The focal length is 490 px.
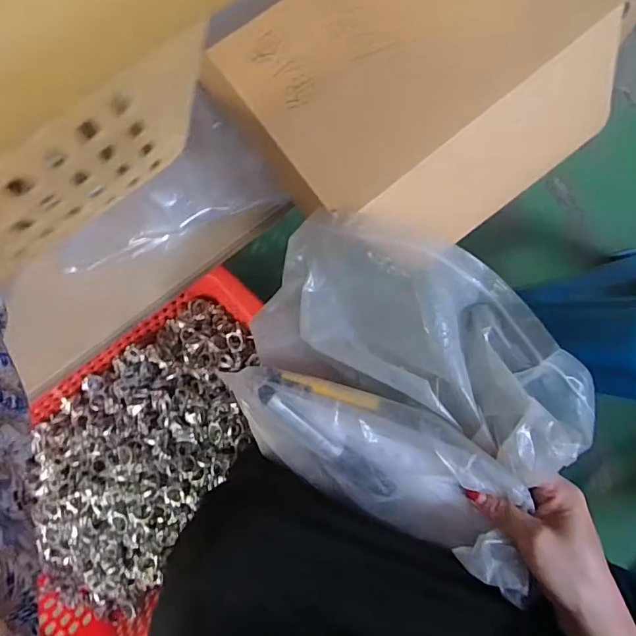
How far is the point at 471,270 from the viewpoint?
0.373m

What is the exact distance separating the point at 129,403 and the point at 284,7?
463 mm

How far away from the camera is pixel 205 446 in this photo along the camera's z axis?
59.5 centimetres

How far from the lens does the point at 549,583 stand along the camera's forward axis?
0.335 meters

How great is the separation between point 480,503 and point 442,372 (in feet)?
0.334

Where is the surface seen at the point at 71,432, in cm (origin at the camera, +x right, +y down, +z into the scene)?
(-30.3, 14.0, 60.8)

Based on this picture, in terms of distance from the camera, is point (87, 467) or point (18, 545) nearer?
point (18, 545)

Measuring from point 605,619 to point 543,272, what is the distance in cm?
62.3

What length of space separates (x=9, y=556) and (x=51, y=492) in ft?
1.257

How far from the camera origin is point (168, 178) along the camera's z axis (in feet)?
1.460

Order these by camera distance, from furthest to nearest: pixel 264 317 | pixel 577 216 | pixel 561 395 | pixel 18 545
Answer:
pixel 577 216 → pixel 264 317 → pixel 561 395 → pixel 18 545

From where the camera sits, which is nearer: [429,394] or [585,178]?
[429,394]

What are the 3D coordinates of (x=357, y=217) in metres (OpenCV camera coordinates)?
(0.029, -0.075, 0.368)

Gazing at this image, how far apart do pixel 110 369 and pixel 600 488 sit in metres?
0.784

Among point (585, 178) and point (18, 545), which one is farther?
point (585, 178)

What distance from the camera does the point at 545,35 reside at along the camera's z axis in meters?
0.374

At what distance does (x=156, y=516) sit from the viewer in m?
0.575

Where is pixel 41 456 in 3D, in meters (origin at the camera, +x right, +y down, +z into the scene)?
(-0.333, 0.167, 0.596)

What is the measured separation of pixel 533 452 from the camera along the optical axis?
1.102ft

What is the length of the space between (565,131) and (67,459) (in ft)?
2.054

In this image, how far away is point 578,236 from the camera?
84.4 centimetres

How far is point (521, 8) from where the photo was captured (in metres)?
0.375

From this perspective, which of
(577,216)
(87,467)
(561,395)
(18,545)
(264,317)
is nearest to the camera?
(18,545)
